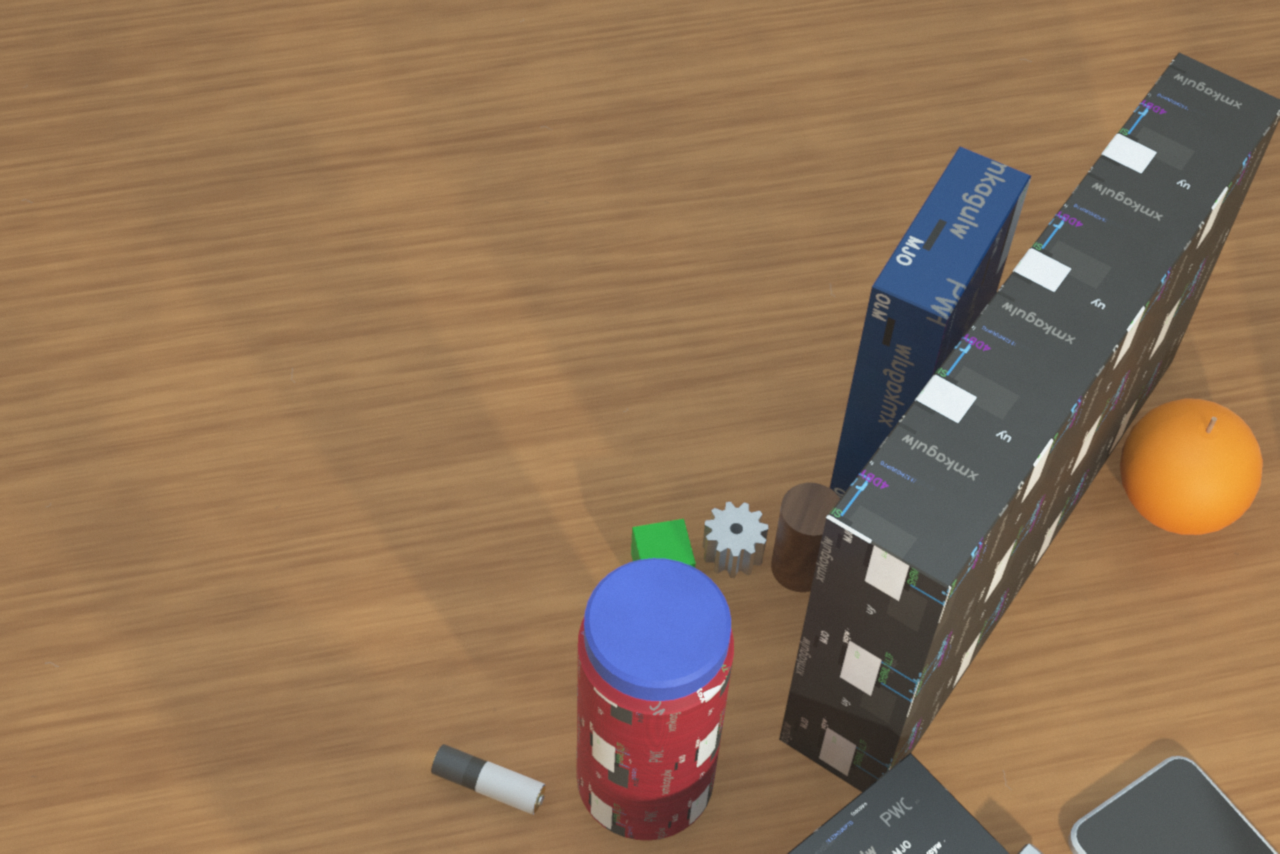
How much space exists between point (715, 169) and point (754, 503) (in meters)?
0.222

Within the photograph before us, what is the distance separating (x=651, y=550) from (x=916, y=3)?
17.11 inches

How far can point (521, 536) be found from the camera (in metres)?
0.919

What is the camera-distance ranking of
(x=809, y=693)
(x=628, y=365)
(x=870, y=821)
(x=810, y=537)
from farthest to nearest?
(x=628, y=365), (x=810, y=537), (x=809, y=693), (x=870, y=821)

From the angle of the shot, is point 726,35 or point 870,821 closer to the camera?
point 870,821

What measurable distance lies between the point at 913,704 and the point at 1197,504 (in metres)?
0.207

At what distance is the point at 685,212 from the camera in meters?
1.040

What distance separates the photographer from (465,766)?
0.834m

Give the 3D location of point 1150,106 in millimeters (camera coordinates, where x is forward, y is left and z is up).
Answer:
(827, -224, 141)

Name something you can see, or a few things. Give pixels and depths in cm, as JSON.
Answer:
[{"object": "jar", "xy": [651, 697], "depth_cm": 71.6}, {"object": "box", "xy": [928, 299], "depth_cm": 77.8}]

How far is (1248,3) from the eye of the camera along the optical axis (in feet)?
3.770

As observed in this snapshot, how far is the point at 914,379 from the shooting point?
814 millimetres

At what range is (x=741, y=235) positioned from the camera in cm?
103.2

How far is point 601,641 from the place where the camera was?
28.26 inches

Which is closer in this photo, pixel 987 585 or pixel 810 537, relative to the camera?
pixel 987 585

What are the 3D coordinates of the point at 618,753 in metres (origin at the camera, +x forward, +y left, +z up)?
(0.759, 0.009, -0.131)

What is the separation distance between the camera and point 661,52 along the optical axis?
3.641 ft

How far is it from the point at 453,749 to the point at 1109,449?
0.357 meters
